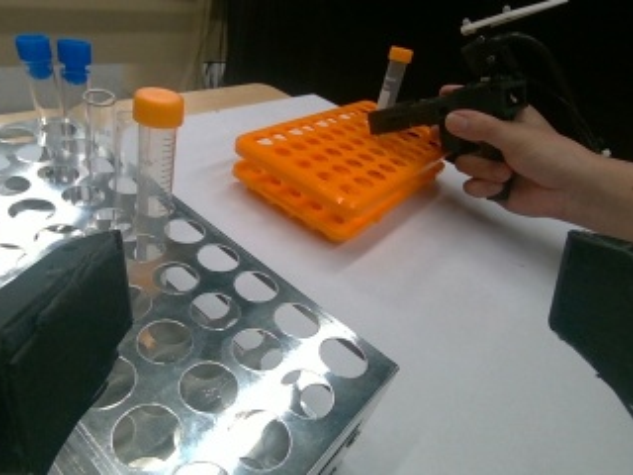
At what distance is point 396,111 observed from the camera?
40.9 centimetres

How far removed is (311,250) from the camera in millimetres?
338

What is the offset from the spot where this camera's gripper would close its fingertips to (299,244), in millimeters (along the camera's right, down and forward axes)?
(-18, 4, 229)

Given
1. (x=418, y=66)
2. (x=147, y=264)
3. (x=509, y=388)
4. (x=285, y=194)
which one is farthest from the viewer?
(x=418, y=66)

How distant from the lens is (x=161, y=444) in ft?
0.388

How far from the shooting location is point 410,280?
342 millimetres

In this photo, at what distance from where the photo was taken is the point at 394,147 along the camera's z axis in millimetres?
425

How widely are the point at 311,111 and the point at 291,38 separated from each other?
0.985 meters

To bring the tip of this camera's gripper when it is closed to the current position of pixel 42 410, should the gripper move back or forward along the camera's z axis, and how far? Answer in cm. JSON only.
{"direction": "back", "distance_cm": 5.3}

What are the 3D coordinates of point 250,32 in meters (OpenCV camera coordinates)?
(-0.219, -0.675, 1.400)

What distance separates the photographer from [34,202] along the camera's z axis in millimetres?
185

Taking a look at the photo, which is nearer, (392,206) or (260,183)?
(260,183)

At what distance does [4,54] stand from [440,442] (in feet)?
5.301

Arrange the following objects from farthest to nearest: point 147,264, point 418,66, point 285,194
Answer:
point 418,66
point 285,194
point 147,264

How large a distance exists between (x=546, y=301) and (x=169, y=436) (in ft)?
1.116

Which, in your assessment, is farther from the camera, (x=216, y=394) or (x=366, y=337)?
(x=366, y=337)

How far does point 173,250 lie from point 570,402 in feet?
0.870

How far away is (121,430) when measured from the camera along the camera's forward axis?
0.389 ft

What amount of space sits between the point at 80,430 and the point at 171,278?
0.223ft

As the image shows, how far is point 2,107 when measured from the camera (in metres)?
1.683

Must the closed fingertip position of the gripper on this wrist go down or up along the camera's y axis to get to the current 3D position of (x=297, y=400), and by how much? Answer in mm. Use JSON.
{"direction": "down", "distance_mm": 53}

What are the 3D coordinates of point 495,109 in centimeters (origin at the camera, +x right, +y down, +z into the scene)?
(15.3, -10.9, 37.5)

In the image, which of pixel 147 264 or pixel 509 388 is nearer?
pixel 147 264

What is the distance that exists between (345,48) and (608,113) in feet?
2.374

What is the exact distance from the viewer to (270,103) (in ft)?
1.890

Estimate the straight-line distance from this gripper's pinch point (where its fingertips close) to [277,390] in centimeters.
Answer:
6.2

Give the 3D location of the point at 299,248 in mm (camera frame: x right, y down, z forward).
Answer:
(-14, 8, 336)
